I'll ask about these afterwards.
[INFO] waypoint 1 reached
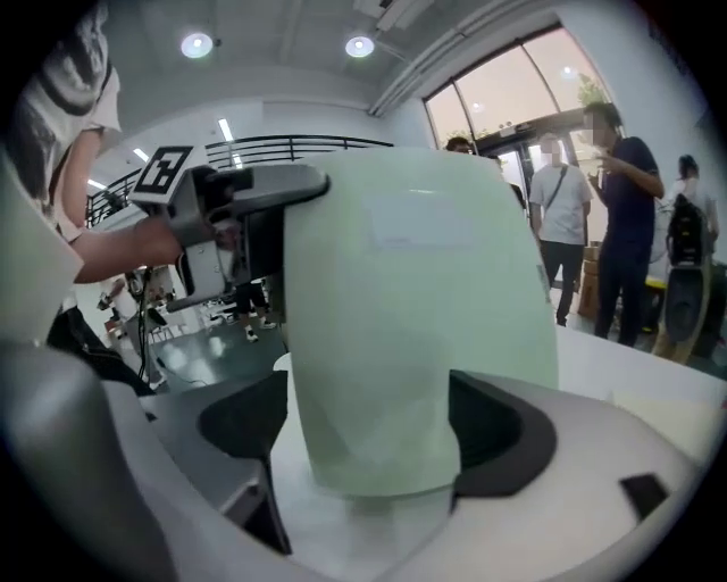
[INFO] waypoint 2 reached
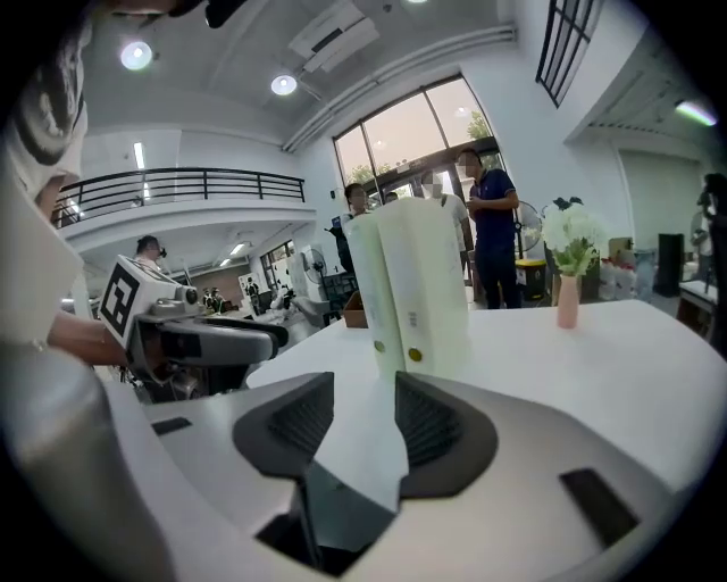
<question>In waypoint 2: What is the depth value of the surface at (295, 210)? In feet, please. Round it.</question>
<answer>13 ft.</answer>
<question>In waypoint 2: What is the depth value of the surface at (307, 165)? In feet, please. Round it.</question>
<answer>14 ft.</answer>
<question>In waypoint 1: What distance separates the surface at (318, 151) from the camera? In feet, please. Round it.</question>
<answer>10 ft.</answer>
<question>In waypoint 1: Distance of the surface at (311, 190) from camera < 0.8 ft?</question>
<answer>Yes.</answer>
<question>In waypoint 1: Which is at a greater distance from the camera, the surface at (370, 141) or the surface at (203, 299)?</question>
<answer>The surface at (370, 141).</answer>
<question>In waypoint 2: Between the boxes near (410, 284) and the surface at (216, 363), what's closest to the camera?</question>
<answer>The surface at (216, 363).</answer>
